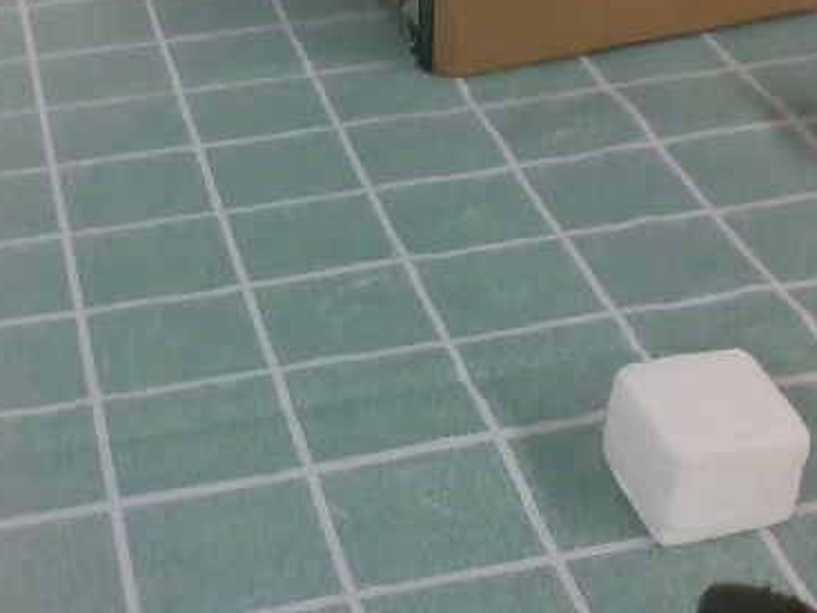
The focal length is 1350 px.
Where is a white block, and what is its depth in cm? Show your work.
Pixel: (706, 442)
Edges: (608, 463), (804, 426)
Apparent size = √((804 - 608)² + (463 - 426)²) = 199 px
Physical size ≈ 4.7 cm
Depth = focal length × physical size / apparent size = 1350 × 4.7 / 199 = 31.9 cm
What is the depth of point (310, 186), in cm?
44.7
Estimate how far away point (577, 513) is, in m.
0.332
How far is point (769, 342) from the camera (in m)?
0.377
